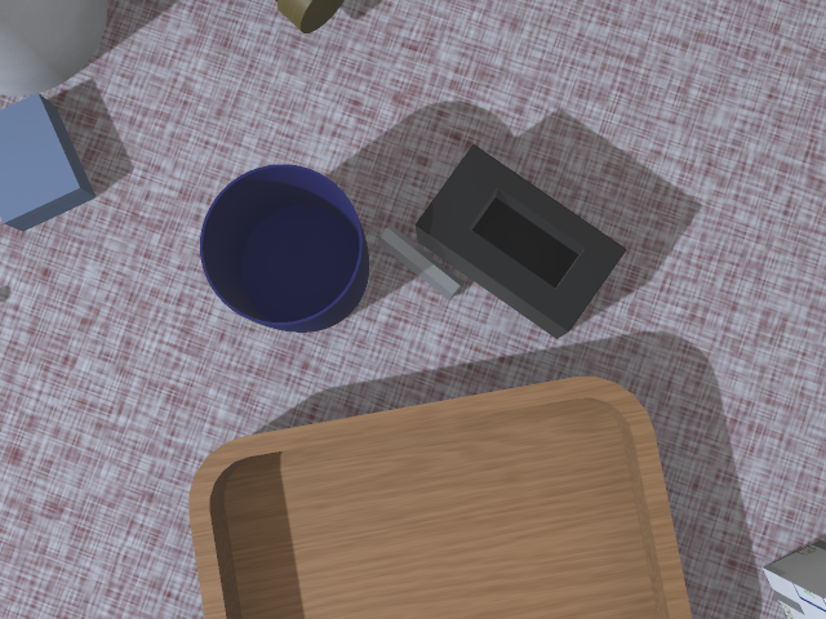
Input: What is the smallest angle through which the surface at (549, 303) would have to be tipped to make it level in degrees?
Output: 0
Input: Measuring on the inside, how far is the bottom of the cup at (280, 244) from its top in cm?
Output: 6.0
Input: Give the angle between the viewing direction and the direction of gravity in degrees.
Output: 6
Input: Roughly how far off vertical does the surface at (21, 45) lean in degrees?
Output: 2
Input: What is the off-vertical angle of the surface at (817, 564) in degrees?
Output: 0
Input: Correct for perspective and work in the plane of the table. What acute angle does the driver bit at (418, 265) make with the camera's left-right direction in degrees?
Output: 39
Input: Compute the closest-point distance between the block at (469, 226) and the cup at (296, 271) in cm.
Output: 2.0
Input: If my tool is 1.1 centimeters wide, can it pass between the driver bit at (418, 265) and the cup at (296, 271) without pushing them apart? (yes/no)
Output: no
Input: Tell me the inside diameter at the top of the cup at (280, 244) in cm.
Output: 5.6
